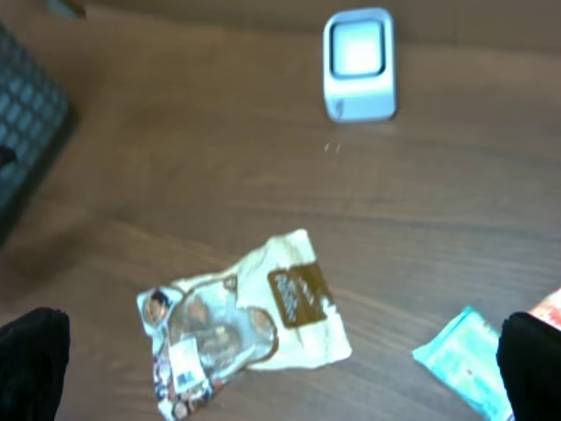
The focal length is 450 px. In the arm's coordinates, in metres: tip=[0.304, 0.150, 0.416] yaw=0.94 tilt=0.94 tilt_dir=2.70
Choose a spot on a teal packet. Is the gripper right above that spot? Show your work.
Teal packet: pixel (458, 356)
Spot straight below the gripper: (393, 390)
Error right in the picture ~ 0.065 m
Error up in the picture ~ 0.029 m
Picture right, in the arm's axes = (cos(yaw), sin(yaw)) = (cos(0.94), sin(0.94)) = (0.590, 0.808)
Picture up, in the arm's axes = (-sin(yaw), cos(yaw)) = (-0.808, 0.590)
Move = error right * picture right + error up * picture up = 0.065 * (0.590, 0.808) + 0.029 * (-0.808, 0.590) = (0.015, 0.070) m
Target = tip + move = (0.304, 0.150) + (0.015, 0.070) = (0.319, 0.220) m
Distance to move = sqrt(0.015**2 + 0.070**2) = 0.072 m
Lined up (within 0.02 m)? 0.072 >= 0.02, so no
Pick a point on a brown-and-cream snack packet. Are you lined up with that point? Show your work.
Brown-and-cream snack packet: pixel (249, 317)
Spot straight below the gripper: (393, 390)
Error right in the picture ~ -0.153 m
Error up in the picture ~ 0.075 m
Picture right, in the arm's axes = (cos(yaw), sin(yaw)) = (cos(0.94), sin(0.94)) = (0.590, 0.808)
Picture up, in the arm's axes = (-sin(yaw), cos(yaw)) = (-0.808, 0.590)
Move = error right * picture right + error up * picture up = -0.153 * (0.590, 0.808) + 0.075 * (-0.808, 0.590) = (-0.151, -0.079) m
Target = tip + move = (0.304, 0.150) + (-0.151, -0.079) = (0.153, 0.071) m
Distance to move = sqrt((-0.151)**2 + (-0.079)**2) = 0.170 m
Lined up (within 0.02 m)? 0.170 >= 0.02, so no
